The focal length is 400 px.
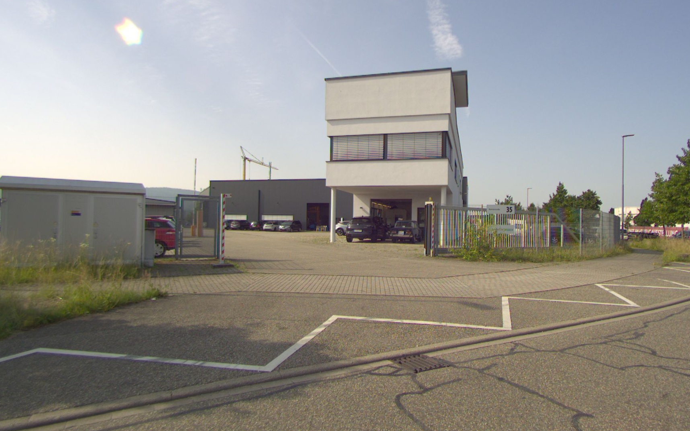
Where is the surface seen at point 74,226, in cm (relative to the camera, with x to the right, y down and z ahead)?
(-680, 27, 1028)

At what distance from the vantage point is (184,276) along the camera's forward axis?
31.3 ft

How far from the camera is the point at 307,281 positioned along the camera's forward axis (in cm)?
916

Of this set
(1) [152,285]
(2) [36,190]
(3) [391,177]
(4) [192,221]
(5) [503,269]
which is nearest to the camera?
(1) [152,285]

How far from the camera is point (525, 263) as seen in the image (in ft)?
43.3

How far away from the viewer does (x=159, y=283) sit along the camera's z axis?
337 inches

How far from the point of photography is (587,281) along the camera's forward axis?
9526 millimetres

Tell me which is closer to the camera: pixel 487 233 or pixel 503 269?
pixel 503 269

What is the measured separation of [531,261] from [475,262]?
2282 millimetres

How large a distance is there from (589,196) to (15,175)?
4812 centimetres

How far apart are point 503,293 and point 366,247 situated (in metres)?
10.8

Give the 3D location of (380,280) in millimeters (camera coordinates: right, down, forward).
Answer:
(863, 1497, 9398)

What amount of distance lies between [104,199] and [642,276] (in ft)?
47.9

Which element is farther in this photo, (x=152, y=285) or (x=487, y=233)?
(x=487, y=233)

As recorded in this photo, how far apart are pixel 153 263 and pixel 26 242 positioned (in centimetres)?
292

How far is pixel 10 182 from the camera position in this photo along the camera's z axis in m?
9.63

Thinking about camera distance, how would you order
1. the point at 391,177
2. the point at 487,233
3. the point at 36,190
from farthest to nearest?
1. the point at 391,177
2. the point at 487,233
3. the point at 36,190

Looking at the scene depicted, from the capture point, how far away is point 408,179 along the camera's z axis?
23.4 metres

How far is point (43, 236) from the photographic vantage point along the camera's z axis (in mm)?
9994

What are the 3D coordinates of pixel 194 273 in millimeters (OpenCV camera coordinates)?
(-3701, 1388, 9954)

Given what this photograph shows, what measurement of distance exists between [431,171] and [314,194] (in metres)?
44.1

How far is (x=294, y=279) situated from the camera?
9508 mm

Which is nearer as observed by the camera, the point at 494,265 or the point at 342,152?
the point at 494,265
